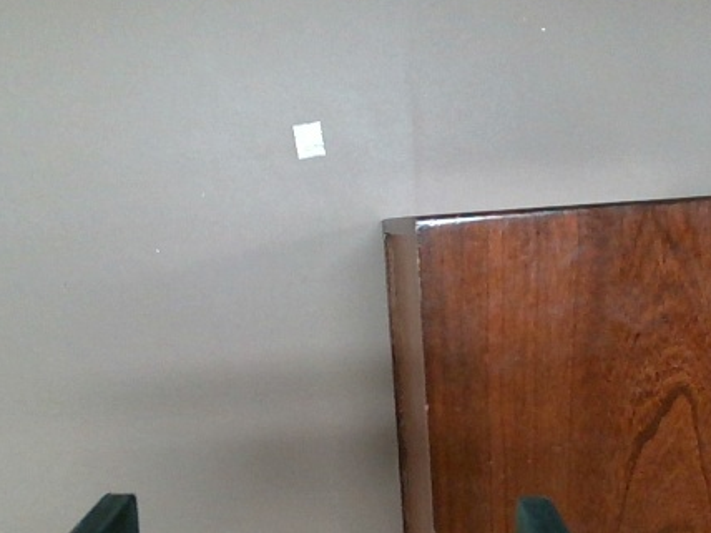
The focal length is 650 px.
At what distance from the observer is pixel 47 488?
1.908ft

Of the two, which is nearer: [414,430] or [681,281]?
[681,281]

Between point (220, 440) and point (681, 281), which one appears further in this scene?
point (220, 440)

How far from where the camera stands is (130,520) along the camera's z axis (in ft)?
0.47

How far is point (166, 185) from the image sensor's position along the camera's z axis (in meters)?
0.57

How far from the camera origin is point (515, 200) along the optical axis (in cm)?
59.0

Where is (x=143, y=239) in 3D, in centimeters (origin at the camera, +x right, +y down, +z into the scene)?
(-19.0, -2.3, 57.4)

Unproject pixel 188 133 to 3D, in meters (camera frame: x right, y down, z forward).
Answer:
(-0.147, -0.117, 0.571)

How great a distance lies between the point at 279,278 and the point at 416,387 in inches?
8.18

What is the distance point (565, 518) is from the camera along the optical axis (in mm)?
388

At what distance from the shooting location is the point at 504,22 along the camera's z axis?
0.58 metres

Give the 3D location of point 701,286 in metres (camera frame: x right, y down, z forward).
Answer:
(0.207, 0.012, 0.386)

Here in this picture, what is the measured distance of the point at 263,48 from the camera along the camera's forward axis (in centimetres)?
57.1

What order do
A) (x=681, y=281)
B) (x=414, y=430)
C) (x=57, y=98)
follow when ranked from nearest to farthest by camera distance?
(x=681, y=281)
(x=414, y=430)
(x=57, y=98)

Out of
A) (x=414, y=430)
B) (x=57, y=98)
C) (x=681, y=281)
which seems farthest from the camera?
(x=57, y=98)

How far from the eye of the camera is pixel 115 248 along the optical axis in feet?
1.88

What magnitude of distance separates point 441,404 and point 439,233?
10.1 cm

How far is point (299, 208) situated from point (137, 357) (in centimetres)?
20.1

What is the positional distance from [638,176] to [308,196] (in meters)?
0.30

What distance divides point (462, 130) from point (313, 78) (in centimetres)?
14.0

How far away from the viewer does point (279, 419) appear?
59.0 centimetres

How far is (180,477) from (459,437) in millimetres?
321
